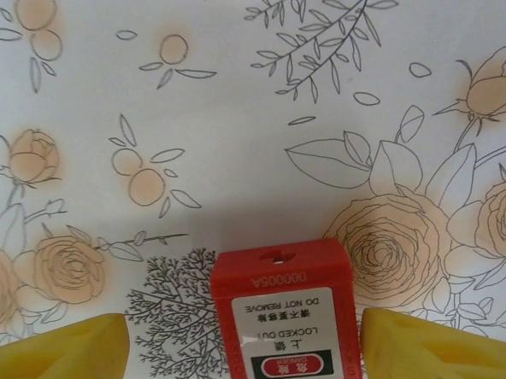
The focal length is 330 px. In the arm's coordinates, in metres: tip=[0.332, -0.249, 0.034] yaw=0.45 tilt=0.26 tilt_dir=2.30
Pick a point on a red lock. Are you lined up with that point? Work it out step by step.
Red lock: at (285, 298)
Where the gripper would land: (241, 327)
Offset right in the image ≈ 0.011 m
Offset up in the image ≈ 0.010 m
Image right, in the arm's axes = (cos(yaw), sin(yaw)) = (cos(0.45), sin(0.45)) = (0.900, 0.435)
Image up, in the arm's axes = (-sin(yaw), cos(yaw)) = (-0.435, 0.900)
Move = offset right · image right + offset up · image up = 0.011 · (0.900, 0.435) + 0.010 · (-0.435, 0.900) = (0.006, 0.014) m
Target = tip + move = (0.332, -0.249) + (0.006, 0.014) = (0.338, -0.235) m
Length of the move = √(0.006² + 0.014²) = 0.015 m
Lined up (within 0.02 m)? 0.015 < 0.02, so yes
